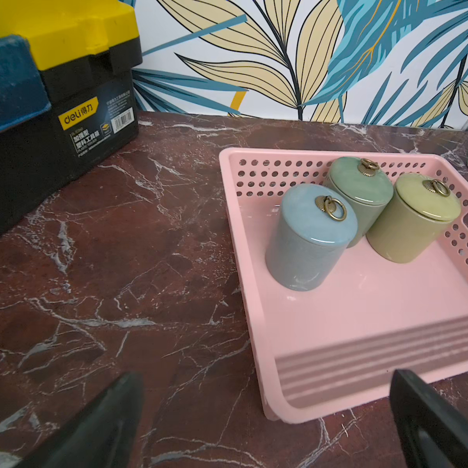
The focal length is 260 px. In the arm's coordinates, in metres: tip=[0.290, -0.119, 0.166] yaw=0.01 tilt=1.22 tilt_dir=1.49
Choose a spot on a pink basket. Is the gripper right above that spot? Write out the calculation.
Pink basket: pixel (232, 201)
Going straight down, the gripper lands at: (221, 438)
Gap right in the picture ≈ -0.016 m (measured parallel to the ground, though from here the point appears right of the landing spot)
Gap up in the picture ≈ 0.166 m
Picture right, in the arm's axes = (cos(yaw), sin(yaw)) = (cos(0.01), sin(0.01)) = (1.000, 0.010)
Picture up, in the arm's axes = (-sin(yaw), cos(yaw)) = (-0.010, 1.000)
Move = gap right × picture right + gap up × picture up = -0.016 × (1.000, 0.010) + 0.166 × (-0.010, 1.000) = (-0.018, 0.166) m
Goal = tip + move = (0.290, -0.119) + (-0.018, 0.166) = (0.272, 0.047) m
Distance to move = √((-0.018)² + 0.166²) = 0.167 m
Lined up (within 0.02 m)? 0.167 ≥ 0.02, so no
